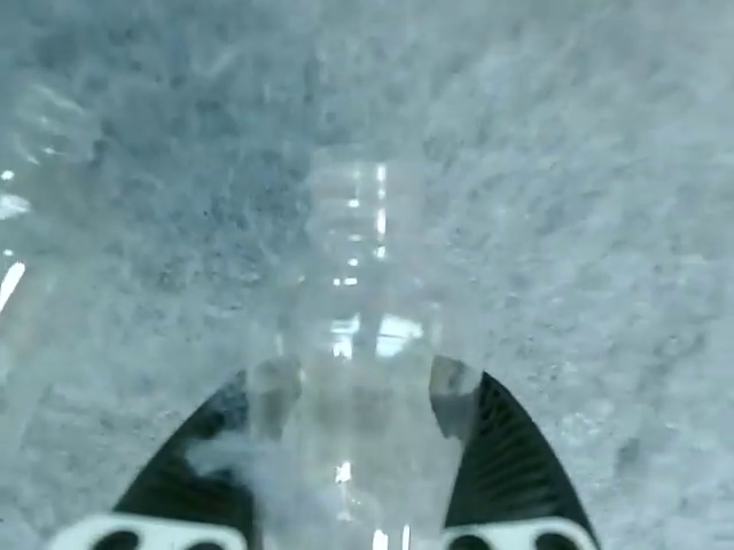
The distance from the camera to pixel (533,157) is 5.3 inches.
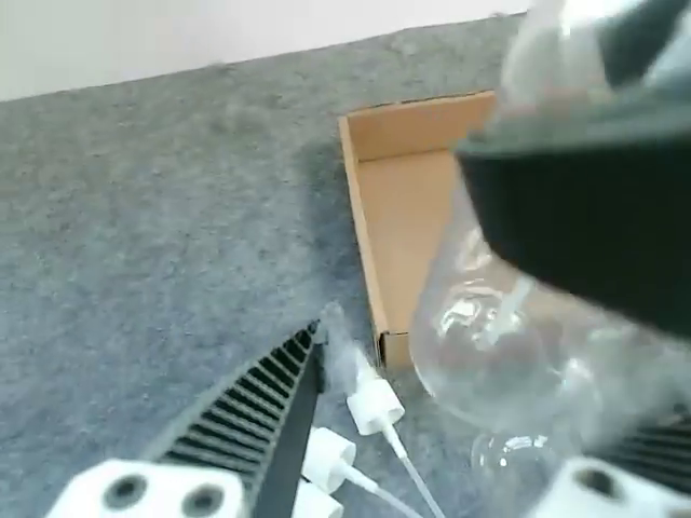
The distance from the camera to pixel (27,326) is 10.8 inches.
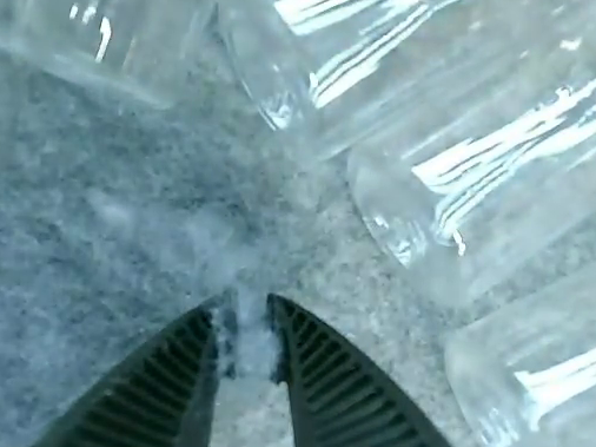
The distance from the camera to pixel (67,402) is 4.8 inches.
